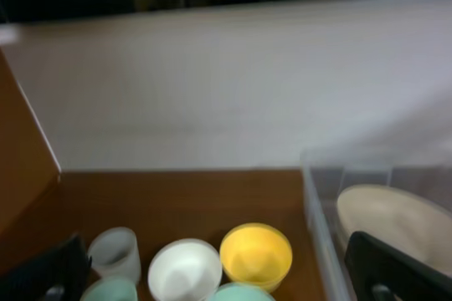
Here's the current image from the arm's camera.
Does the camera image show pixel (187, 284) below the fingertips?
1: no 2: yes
2

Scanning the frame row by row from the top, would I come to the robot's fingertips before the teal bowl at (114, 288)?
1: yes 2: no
1

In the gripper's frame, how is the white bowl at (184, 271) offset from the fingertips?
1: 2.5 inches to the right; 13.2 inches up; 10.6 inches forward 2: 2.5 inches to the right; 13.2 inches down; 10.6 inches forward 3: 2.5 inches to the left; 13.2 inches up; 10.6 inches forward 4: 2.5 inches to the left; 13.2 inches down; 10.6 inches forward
4

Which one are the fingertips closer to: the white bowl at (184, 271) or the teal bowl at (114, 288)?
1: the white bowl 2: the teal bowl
2

